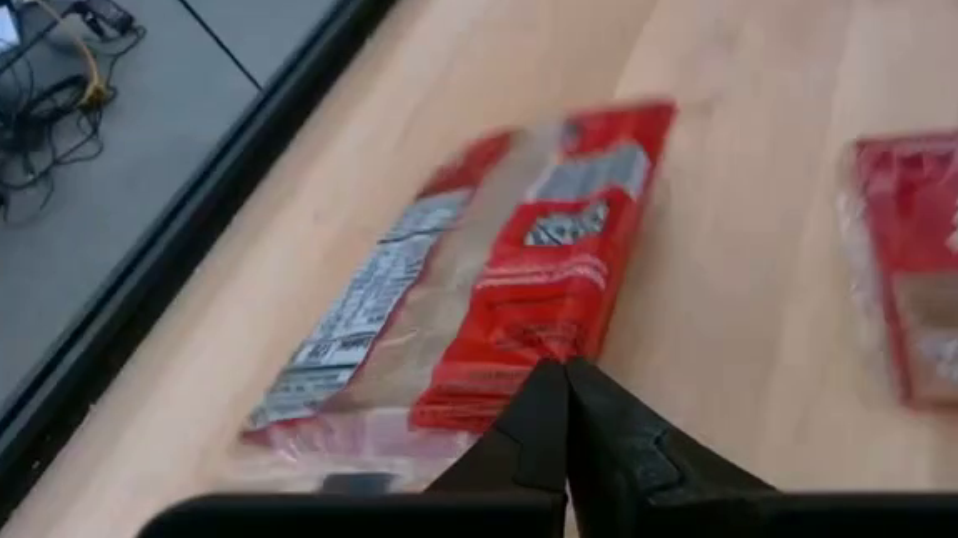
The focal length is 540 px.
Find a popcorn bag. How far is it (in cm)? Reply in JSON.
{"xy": [479, 297], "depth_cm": 16.7}
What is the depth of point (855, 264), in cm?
19.3
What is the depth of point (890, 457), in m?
0.160
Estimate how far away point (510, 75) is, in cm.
28.0
